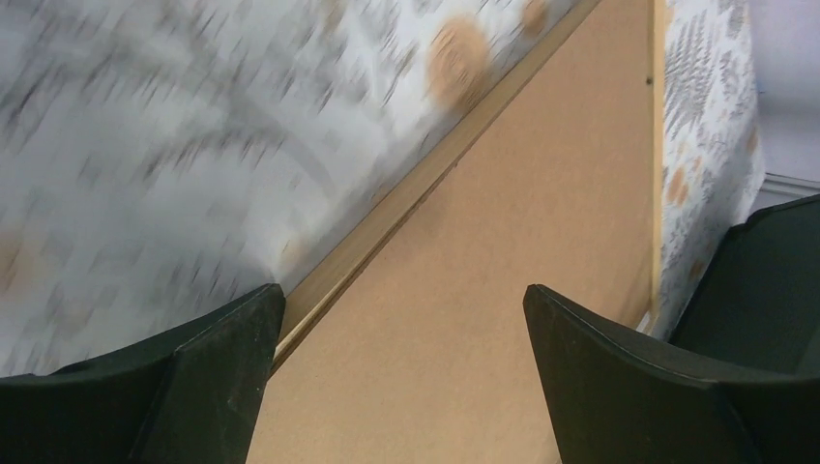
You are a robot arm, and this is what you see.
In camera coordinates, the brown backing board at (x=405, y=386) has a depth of 8.3 inches.
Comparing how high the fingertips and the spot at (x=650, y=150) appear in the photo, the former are lower.
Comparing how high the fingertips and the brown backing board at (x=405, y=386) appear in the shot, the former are higher.
